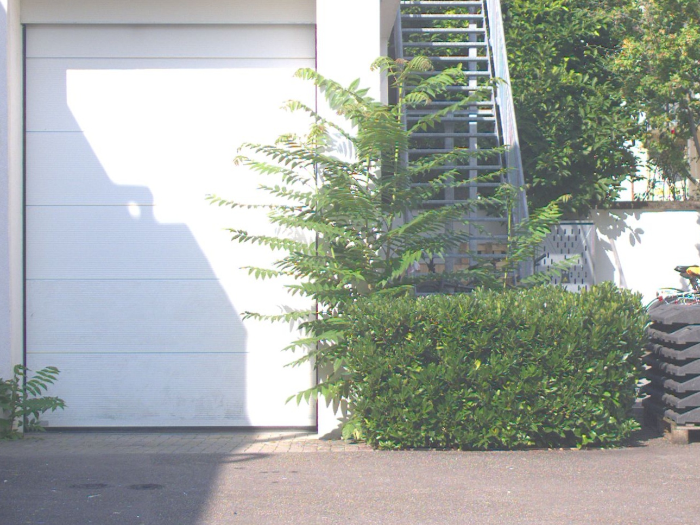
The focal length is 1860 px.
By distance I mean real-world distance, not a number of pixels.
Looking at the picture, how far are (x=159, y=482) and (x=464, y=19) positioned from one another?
12.1 m

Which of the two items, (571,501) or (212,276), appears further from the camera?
(212,276)

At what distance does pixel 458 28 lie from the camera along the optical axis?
2562cm

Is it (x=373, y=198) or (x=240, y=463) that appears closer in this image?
(x=240, y=463)

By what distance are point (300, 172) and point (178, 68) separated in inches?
54.5

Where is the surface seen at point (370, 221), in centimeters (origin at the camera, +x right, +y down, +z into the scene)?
(16, -32, 1454)

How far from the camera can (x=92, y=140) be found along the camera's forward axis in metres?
15.5

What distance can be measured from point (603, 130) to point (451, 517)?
16.4m

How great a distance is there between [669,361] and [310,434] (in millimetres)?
3113

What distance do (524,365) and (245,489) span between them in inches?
102

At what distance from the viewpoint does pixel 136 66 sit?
50.9ft

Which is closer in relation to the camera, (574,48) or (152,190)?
(152,190)

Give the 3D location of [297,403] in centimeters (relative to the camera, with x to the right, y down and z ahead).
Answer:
(-43, 117, 1548)

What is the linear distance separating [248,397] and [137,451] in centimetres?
233

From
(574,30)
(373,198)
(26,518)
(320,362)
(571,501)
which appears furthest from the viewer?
(574,30)

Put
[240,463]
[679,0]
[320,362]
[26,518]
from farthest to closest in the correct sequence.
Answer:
1. [679,0]
2. [320,362]
3. [240,463]
4. [26,518]

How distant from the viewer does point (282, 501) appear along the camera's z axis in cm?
1055

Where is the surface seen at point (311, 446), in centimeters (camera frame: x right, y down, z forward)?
(-29, 139, 1418)

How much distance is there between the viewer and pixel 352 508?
10.3 metres

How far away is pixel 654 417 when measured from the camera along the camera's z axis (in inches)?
587

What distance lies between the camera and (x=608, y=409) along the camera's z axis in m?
12.9

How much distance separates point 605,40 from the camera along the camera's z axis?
2700 cm

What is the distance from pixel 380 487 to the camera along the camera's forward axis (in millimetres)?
11175
